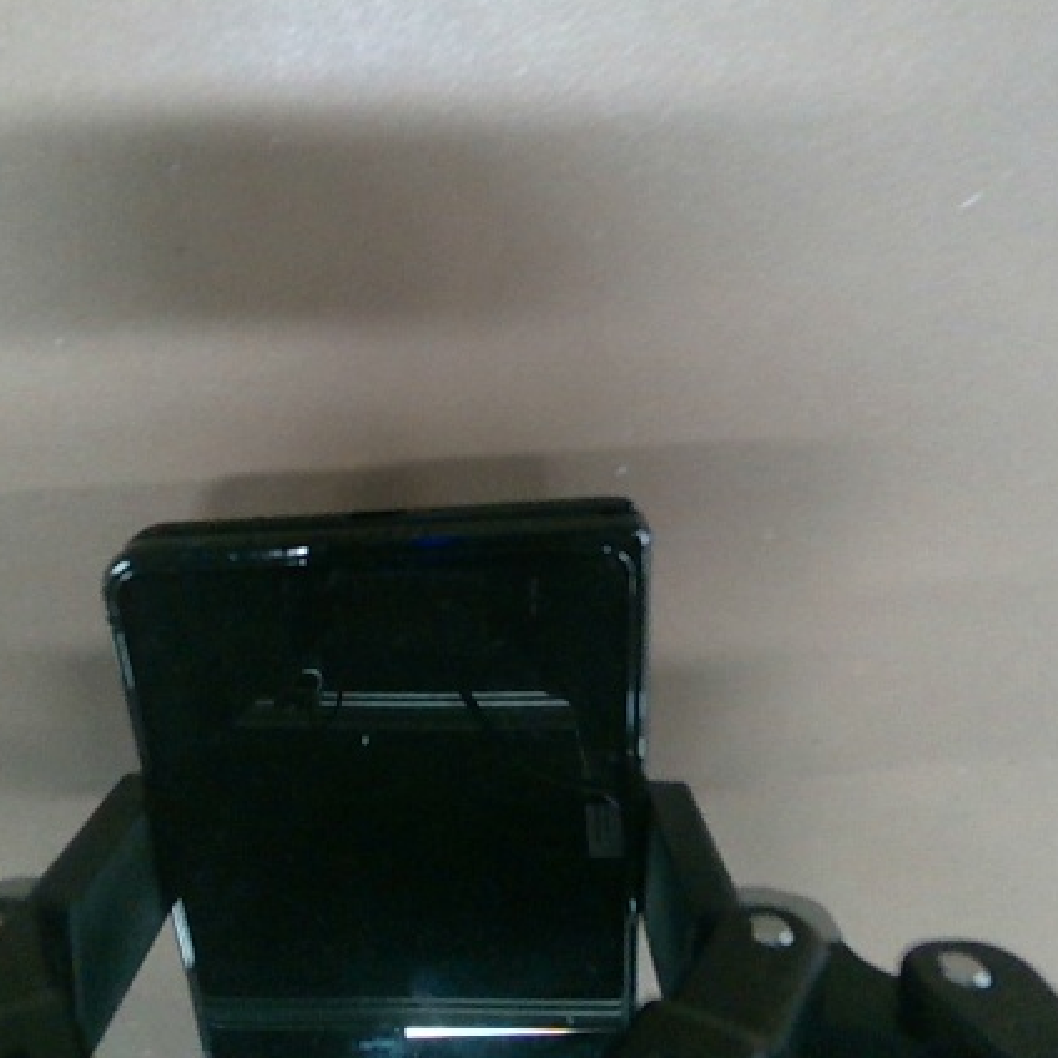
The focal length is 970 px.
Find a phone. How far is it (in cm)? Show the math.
Position in the image: (385, 704)
Endpoints: (154, 797), (640, 768)
Size in the image = sqrt((640 - 154)**2 + (797 - 768)**2) = 487 px
Actual size ~ 7.1 cm
Depth = focal length * actual size / size in the image = 970 * 7.1 / 487 = 14.1 cm
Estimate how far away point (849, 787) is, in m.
0.183
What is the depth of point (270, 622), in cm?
13.3
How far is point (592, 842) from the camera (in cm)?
14.3
